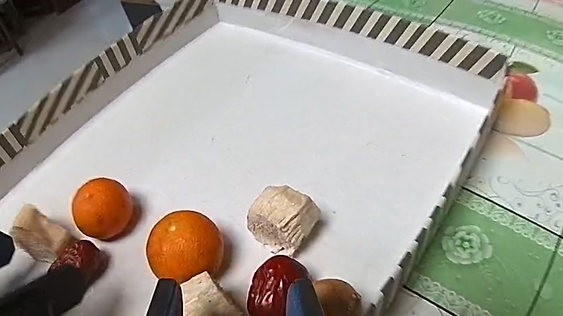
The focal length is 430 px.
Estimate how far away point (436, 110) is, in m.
0.21
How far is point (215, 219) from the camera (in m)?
0.20
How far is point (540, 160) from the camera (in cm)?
17.3
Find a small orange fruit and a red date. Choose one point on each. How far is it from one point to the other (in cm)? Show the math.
Small orange fruit: pixel (103, 207), depth: about 19.5 cm
Red date: pixel (275, 275), depth: about 15.4 cm
Difference across the image: about 8.0 cm
Depth difference = 19.5 - 15.4 = 4.1 cm
Distance = sqrt(difference across the image^2 + depth difference^2) = sqrt(8.0^2 + 4.1^2) = 9.0 cm
